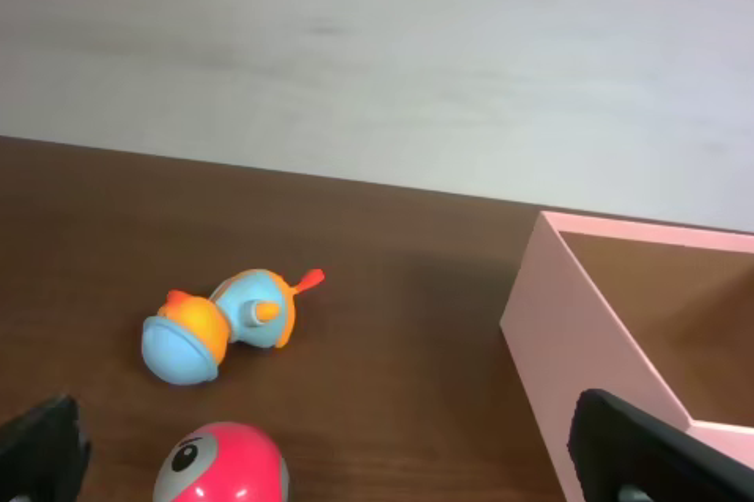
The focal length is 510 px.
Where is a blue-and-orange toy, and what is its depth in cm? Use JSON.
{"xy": [246, 315], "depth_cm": 32.9}
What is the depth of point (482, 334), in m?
0.40
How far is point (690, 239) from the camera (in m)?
0.36
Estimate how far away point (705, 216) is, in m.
0.62
